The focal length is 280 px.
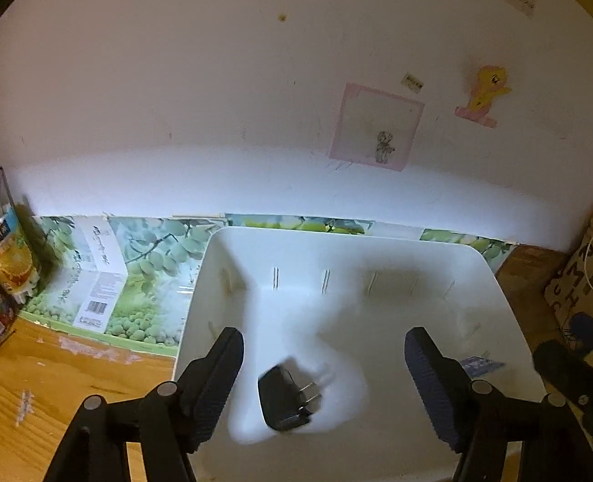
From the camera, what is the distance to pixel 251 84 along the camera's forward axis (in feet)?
0.65

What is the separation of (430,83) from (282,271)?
0.25m

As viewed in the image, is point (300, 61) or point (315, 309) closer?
point (300, 61)

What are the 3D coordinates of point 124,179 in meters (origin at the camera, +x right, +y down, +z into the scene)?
(-0.180, -0.066, 0.247)

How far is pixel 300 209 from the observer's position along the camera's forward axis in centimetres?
27.5

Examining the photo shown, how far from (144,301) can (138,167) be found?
161mm

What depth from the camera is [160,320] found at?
0.937ft

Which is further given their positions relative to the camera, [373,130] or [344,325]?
[344,325]

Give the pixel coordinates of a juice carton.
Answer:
[6, 251]

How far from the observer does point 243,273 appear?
0.32 metres

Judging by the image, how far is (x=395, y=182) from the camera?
25.3 cm

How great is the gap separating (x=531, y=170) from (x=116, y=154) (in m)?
0.44

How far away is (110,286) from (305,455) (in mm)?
311

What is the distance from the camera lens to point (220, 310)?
0.933ft

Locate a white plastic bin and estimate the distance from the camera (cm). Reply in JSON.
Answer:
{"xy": [347, 237], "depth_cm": 28.8}

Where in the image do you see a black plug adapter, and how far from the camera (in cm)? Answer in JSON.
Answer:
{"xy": [286, 399], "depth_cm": 21.0}

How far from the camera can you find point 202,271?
0.24 metres

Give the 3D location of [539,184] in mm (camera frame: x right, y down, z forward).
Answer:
(288, -75, 236)

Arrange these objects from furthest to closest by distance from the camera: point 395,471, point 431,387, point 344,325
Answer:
point 344,325, point 395,471, point 431,387

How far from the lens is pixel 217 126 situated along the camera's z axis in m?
0.22
